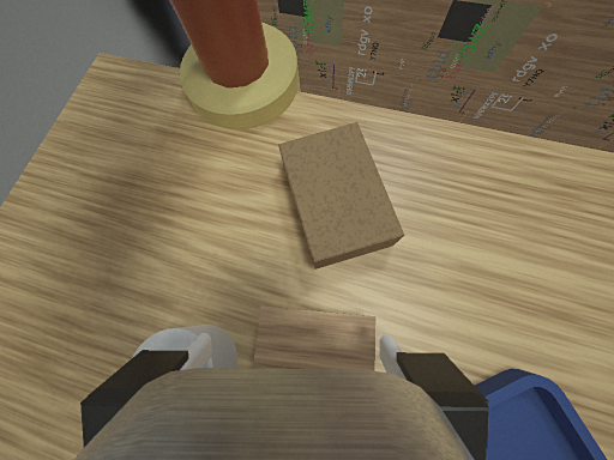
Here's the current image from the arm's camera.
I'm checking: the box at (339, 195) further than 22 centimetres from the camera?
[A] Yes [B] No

B

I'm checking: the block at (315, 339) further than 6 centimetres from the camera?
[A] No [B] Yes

B

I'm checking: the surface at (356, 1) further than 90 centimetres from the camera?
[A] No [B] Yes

A

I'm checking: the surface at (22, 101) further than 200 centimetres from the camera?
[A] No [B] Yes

A

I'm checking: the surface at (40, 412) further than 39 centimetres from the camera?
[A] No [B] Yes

A

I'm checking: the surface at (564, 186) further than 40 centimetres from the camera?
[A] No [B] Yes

A

